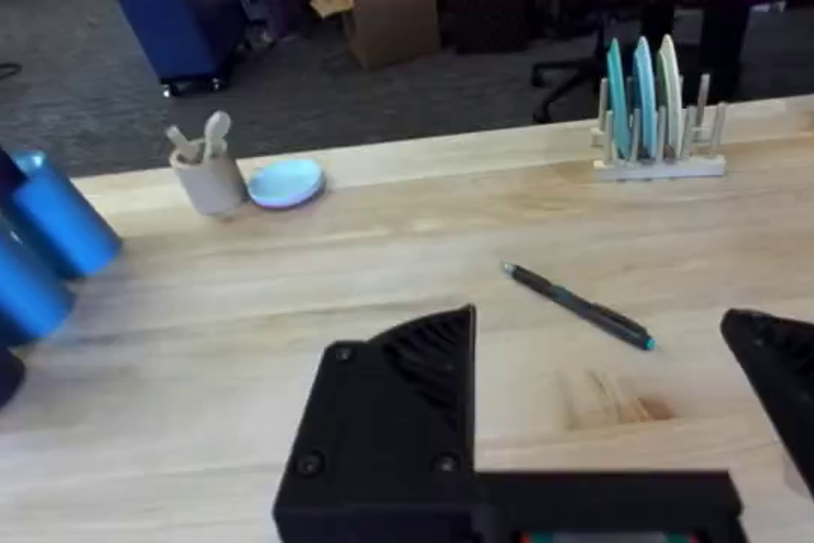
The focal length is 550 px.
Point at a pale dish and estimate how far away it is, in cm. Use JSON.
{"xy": [285, 183], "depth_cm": 60.7}
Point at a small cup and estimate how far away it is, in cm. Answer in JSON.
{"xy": [207, 174], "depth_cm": 56.0}
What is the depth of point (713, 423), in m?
0.356
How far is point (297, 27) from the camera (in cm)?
372.7
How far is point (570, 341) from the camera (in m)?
0.416
